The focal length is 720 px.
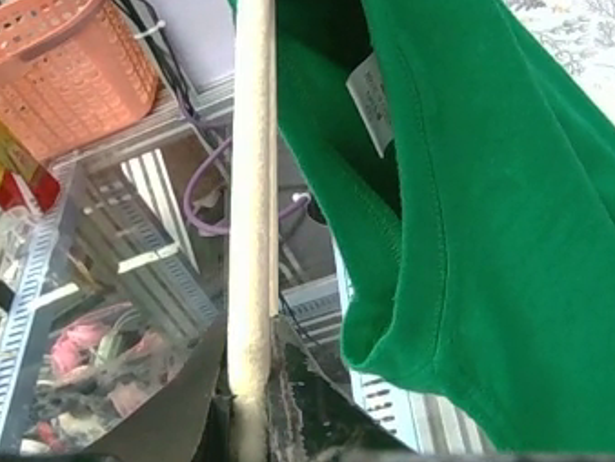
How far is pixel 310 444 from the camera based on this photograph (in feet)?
0.257

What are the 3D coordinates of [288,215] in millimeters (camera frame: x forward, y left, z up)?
(694, 19, 15)

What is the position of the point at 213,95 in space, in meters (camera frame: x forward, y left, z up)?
(0.923, 0.123, 0.177)

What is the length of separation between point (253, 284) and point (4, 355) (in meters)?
0.685

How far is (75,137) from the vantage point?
95.1 centimetres

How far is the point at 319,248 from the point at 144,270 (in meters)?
0.201

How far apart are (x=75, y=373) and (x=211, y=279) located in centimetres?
15.7

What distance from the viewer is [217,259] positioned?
0.707 metres

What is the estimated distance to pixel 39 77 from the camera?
34.01 inches

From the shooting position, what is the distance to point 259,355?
0.111 meters

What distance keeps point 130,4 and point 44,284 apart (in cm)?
34.7

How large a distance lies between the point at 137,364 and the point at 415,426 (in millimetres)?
270

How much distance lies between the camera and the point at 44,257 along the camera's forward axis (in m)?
0.815

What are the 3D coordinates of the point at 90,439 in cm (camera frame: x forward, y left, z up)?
(59.7, 18.6, -17.8)

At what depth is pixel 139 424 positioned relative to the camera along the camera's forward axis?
8.5 cm

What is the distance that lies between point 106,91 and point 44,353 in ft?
1.181

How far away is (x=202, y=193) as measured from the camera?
0.824 meters

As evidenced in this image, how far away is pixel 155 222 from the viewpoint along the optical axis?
83.0cm
